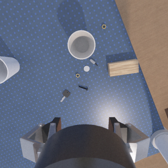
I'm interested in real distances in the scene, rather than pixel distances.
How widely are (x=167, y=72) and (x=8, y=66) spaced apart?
1.423 m

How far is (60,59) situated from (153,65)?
1.144 metres

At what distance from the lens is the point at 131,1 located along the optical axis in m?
1.092

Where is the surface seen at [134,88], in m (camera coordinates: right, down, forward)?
(0.192, 0.016, 0.470)

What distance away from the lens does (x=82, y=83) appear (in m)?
0.466

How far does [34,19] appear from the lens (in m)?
0.404

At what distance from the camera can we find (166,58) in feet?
4.044

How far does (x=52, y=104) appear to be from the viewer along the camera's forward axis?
1.613 feet

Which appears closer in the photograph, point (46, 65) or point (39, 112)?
point (46, 65)

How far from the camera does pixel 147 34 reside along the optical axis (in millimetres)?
1170

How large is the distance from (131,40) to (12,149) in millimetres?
1230

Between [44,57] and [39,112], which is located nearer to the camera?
[44,57]

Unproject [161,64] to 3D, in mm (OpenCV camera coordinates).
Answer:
(787, -201, 1251)

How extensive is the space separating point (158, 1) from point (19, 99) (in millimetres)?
1359

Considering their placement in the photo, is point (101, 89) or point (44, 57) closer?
point (44, 57)

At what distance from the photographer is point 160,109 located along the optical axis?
1.397 metres

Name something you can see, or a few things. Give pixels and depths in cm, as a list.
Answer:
- coin [86,68]: 44.8 cm
- key [65,94]: 47.6 cm
- cup [81,44]: 42.2 cm
- plug [93,62]: 43.2 cm
- bolt [84,88]: 46.4 cm
- block [123,67]: 41.9 cm

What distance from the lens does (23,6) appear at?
15.48 inches
